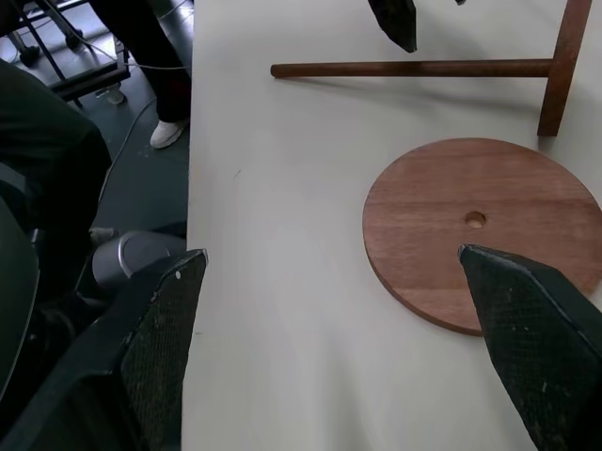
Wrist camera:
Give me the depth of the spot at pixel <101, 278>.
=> 17 in
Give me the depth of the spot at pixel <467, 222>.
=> 9 in
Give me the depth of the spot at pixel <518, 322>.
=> 3 in
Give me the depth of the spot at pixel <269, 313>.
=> 10 in
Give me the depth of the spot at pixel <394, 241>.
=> 9 in
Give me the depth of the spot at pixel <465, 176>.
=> 10 in
